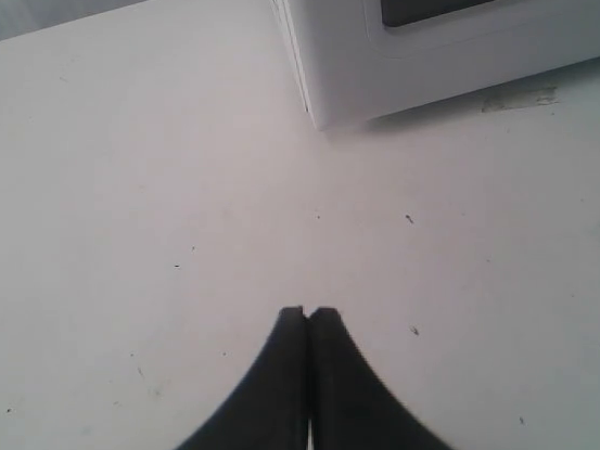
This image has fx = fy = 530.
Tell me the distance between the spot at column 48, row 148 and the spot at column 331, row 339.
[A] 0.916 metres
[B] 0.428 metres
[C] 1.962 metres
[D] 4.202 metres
B
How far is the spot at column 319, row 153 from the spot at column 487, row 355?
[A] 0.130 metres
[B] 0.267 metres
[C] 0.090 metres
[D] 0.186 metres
D
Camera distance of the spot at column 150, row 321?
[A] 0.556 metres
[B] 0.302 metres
B
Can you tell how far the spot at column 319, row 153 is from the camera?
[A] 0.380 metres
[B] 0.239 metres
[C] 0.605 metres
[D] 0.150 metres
A
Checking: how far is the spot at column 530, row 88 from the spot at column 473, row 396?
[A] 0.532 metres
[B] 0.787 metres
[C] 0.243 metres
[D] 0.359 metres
C
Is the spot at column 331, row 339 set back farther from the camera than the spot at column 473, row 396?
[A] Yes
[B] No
B
